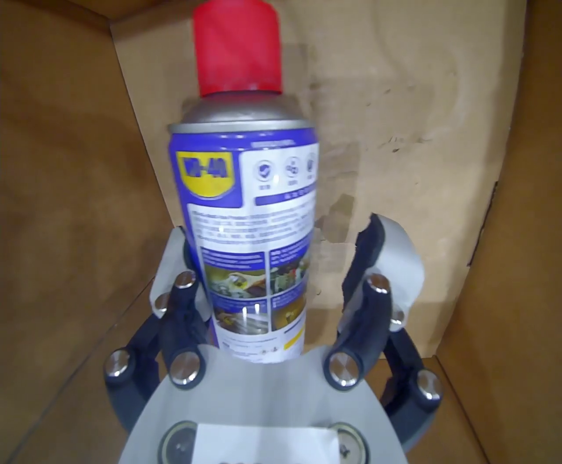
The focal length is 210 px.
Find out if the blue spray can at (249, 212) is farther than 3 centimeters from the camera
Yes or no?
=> yes
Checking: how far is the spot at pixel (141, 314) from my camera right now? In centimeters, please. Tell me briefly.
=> 11.7 centimeters, roughly.
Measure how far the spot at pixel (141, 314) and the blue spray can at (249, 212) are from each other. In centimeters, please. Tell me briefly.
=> About 9.9 centimeters, straight-line.
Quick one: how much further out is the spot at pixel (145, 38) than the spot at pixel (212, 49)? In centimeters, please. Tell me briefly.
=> Approximately 3.7 centimeters.
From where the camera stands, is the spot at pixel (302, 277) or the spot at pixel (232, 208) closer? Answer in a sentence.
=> Pretty sure it's the spot at pixel (232, 208).
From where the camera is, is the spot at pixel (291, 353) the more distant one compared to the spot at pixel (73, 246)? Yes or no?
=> yes
